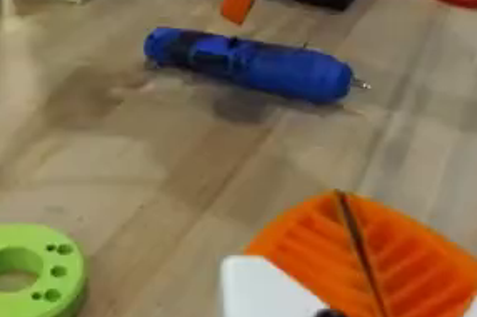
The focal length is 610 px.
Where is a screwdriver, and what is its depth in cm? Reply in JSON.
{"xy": [291, 72], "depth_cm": 56.3}
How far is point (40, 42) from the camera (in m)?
0.66
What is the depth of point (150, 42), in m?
0.61
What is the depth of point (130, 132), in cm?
52.8
